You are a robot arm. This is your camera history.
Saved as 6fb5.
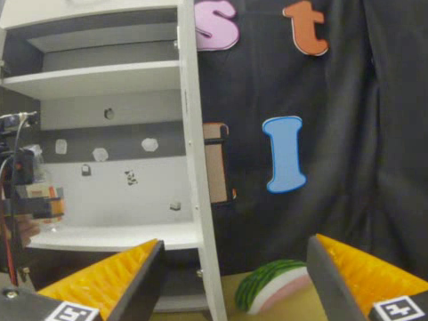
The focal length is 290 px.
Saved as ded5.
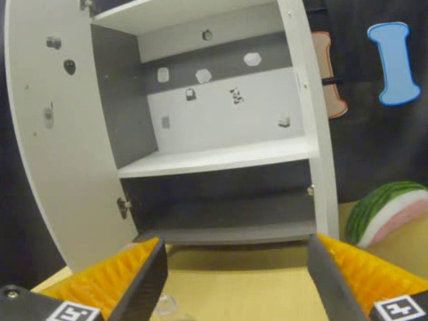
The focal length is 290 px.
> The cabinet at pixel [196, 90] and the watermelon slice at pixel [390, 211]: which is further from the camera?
The cabinet
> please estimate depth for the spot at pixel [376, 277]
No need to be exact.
~10 centimetres
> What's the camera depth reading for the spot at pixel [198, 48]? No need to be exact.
~78 centimetres
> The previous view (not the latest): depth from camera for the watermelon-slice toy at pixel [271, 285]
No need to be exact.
~77 centimetres
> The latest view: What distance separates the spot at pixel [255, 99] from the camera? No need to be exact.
~79 centimetres
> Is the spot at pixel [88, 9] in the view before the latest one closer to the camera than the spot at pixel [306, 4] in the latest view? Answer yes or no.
Yes
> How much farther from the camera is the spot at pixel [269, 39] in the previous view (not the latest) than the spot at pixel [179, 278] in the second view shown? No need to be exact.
21 centimetres
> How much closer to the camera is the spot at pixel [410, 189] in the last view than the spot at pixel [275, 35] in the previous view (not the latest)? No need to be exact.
26 centimetres
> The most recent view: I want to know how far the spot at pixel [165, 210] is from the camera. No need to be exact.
~93 centimetres
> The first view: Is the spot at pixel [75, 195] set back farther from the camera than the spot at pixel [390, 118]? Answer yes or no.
No
